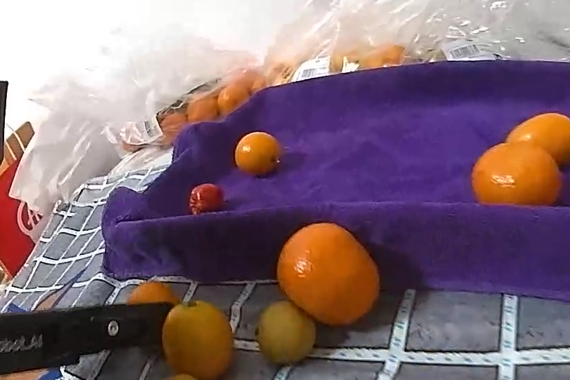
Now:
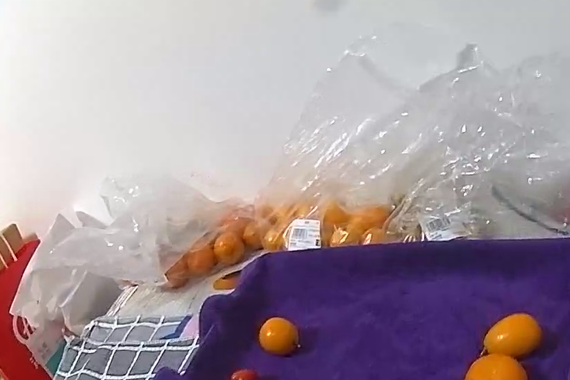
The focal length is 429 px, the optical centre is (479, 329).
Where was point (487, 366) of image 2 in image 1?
[504, 156]
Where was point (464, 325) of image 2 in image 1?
[487, 140]
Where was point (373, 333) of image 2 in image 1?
[370, 149]
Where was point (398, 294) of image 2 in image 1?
[409, 117]
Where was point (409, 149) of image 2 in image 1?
out of view
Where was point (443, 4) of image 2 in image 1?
out of view
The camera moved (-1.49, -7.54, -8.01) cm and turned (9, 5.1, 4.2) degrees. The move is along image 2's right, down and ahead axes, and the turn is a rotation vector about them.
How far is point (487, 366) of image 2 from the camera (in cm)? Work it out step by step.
Same point in image 1: (504, 156)
Lens distortion: too large to triangulate
Depth by eye: about 27.7 cm
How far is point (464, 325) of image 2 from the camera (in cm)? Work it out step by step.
Same point in image 1: (487, 140)
Lens distortion: too large to triangulate
Depth by eye: about 34.9 cm
